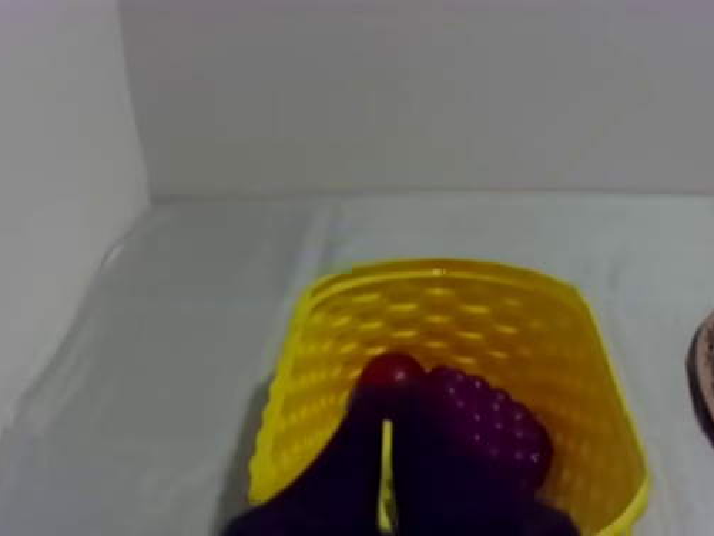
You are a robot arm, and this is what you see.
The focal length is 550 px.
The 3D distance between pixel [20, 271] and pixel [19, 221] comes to 5 centimeters.
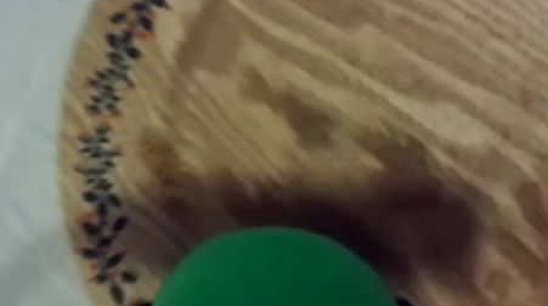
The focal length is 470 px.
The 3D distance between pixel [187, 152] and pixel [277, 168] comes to 4 centimeters.
